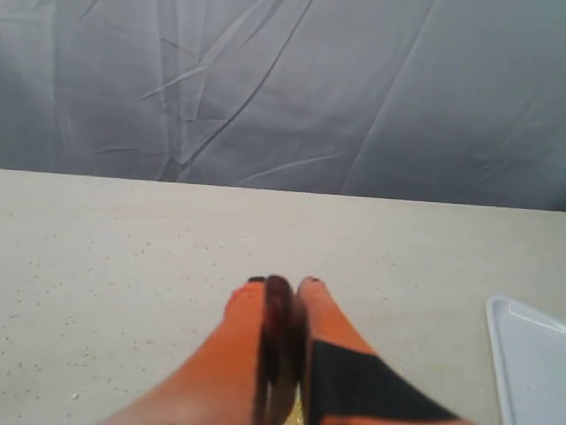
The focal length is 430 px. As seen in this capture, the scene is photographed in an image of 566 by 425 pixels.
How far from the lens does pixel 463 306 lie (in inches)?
16.95

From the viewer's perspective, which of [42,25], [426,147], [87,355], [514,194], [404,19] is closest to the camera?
[87,355]

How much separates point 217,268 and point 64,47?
0.920 feet

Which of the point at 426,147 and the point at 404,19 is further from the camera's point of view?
the point at 426,147

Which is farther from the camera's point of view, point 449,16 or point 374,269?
point 449,16

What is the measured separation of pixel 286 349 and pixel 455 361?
0.331 metres

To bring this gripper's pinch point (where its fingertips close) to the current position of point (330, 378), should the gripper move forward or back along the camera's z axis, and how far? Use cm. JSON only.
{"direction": "back", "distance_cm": 4.9}

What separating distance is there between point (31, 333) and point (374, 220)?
1.132ft

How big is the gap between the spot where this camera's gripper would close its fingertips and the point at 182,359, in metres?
0.204

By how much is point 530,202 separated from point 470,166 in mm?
190

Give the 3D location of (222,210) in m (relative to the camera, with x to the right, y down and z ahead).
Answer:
(-0.058, 0.017, 0.423)

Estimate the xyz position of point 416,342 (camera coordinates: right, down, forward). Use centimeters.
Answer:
(11.5, 12.8, 37.5)

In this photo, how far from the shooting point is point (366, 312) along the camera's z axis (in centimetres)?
38.3

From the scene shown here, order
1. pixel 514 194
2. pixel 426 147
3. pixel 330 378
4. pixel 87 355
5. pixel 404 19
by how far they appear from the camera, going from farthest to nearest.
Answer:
1. pixel 514 194
2. pixel 426 147
3. pixel 404 19
4. pixel 87 355
5. pixel 330 378

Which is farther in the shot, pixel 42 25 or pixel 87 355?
pixel 42 25

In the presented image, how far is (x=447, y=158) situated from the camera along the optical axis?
2.219 ft

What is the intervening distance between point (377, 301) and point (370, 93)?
286mm

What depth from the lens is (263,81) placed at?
52.3 cm

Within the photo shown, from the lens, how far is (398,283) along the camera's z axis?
1.393 ft

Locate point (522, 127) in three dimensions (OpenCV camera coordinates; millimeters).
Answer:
(366, -98, 670)

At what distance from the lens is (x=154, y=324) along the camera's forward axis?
12.08 inches

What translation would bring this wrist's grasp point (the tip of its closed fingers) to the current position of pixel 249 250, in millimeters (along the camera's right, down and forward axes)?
(-31, 20, 274)

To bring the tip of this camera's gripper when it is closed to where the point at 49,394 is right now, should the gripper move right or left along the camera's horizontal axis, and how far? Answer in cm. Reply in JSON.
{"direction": "left", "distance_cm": 13.5}

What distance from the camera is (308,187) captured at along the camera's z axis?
653 millimetres

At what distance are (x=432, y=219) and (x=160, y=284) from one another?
0.346 metres

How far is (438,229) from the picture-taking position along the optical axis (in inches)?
20.61

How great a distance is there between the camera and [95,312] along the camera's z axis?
300mm
